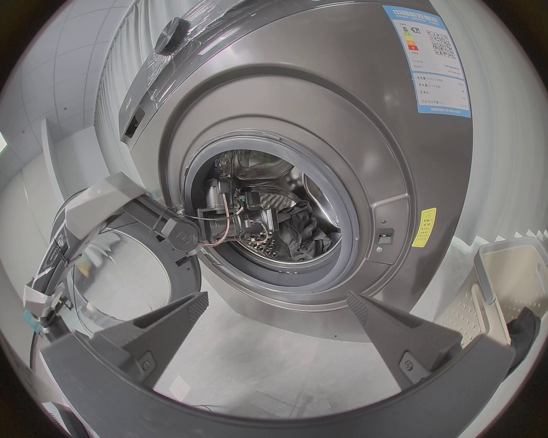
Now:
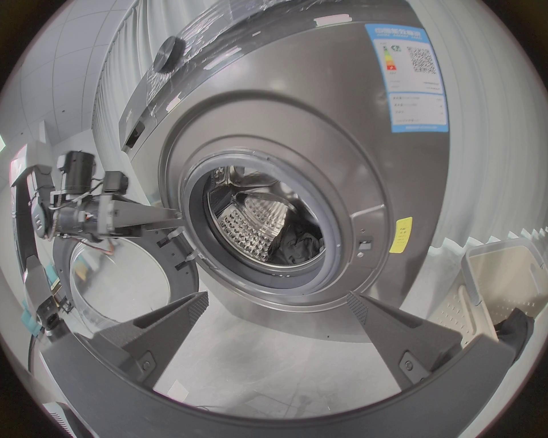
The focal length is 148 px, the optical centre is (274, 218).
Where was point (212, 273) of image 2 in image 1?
[215, 269]
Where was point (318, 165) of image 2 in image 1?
[337, 147]
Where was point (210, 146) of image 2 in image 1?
[214, 130]
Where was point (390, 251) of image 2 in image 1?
[413, 245]
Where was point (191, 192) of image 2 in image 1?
[193, 182]
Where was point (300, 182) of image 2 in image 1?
[317, 166]
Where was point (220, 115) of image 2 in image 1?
[226, 94]
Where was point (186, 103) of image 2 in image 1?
[189, 83]
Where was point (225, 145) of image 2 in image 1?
[232, 126]
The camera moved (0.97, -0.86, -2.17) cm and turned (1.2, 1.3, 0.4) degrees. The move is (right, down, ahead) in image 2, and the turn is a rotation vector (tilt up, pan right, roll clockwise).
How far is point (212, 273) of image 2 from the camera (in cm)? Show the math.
In image 1: (215, 269)
Lens distortion: small
Without the rotation = (215, 269) rotated by (-1.2, -1.3, -0.4) degrees = (211, 273)
Disparity in x = 211 − 212 = -1 px, too small to triangulate
Depth by eye ≈ 40.6 cm
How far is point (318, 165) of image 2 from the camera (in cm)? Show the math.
In image 1: (337, 147)
Lens distortion: too large to triangulate
Depth by eye ≈ 15.5 cm
